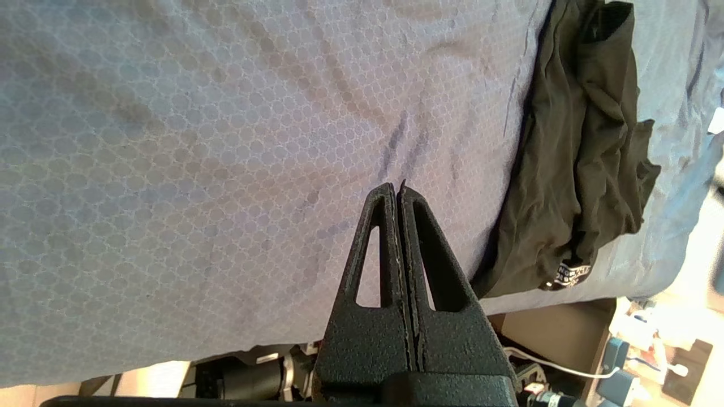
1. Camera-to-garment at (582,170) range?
Close to 41.0 cm.
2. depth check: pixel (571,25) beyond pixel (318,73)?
yes
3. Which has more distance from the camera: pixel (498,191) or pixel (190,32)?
Pixel (498,191), I'd say.
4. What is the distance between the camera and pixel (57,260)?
The depth is 15.8 cm.
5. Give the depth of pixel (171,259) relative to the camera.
Looks like 18.6 cm.
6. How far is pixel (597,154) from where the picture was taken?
I'd estimate 40.1 cm.
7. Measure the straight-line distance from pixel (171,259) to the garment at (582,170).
I'd say 41.9 cm.
